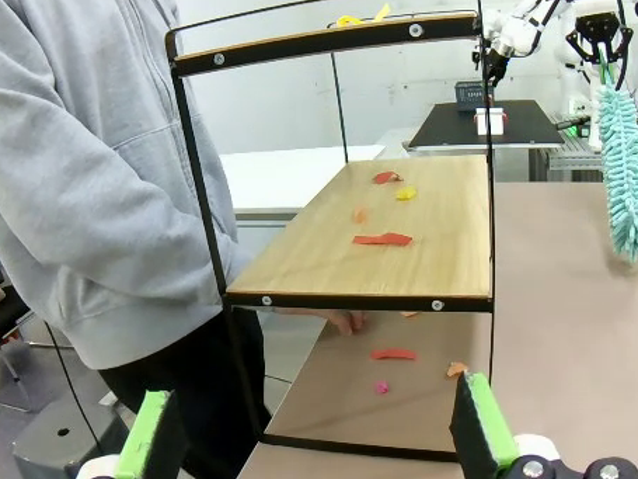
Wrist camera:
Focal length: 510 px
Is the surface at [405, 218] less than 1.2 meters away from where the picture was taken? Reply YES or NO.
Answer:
YES
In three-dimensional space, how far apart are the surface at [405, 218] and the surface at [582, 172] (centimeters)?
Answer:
Straight line: 170 centimeters.
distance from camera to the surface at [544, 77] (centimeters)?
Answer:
The camera is 312 centimeters from the surface at [544, 77].
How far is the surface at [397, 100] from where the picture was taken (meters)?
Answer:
About 3.58 meters.
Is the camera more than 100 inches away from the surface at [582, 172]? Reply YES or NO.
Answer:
NO
